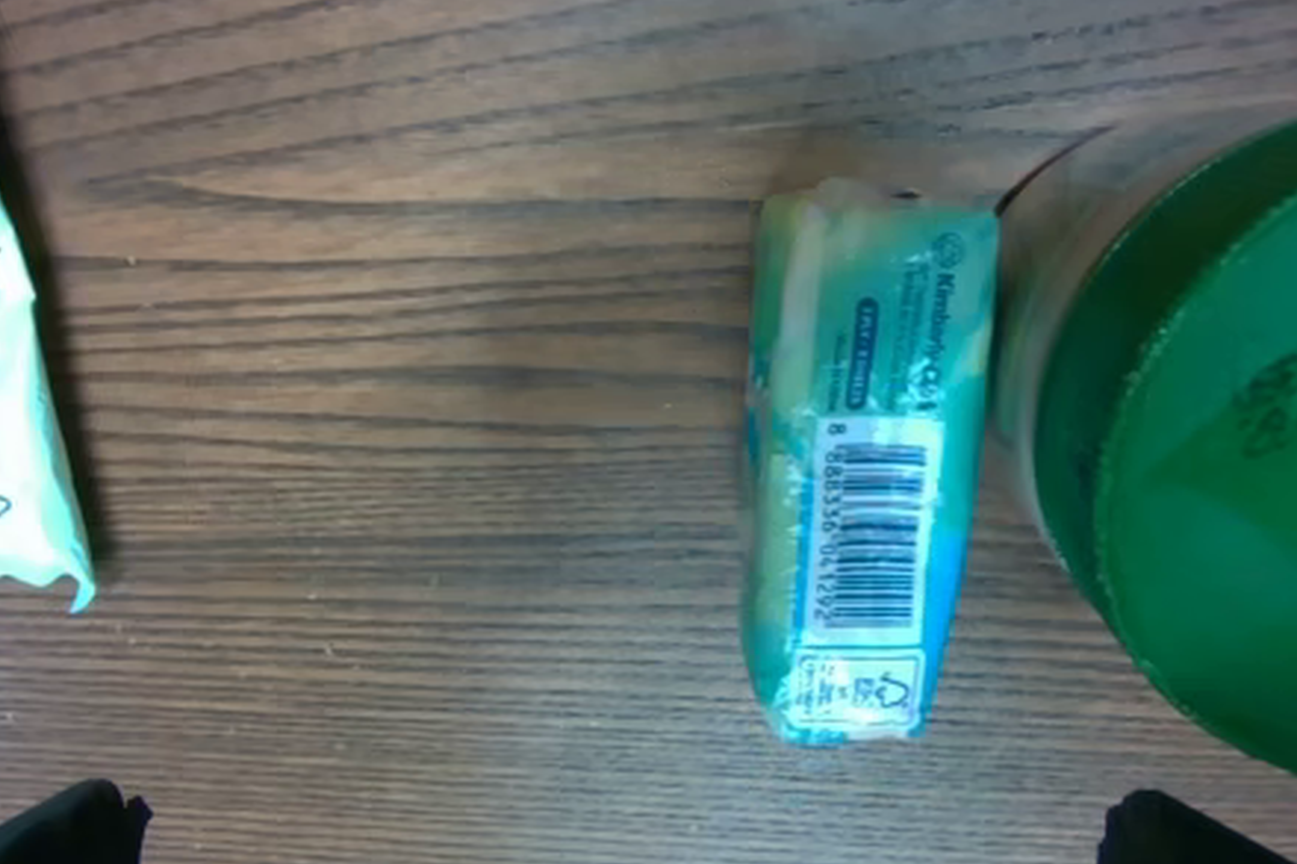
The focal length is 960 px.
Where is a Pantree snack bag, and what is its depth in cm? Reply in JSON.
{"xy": [874, 272], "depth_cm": 11.6}
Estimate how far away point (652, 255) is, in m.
0.171
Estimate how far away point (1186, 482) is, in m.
0.089
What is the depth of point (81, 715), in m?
0.225
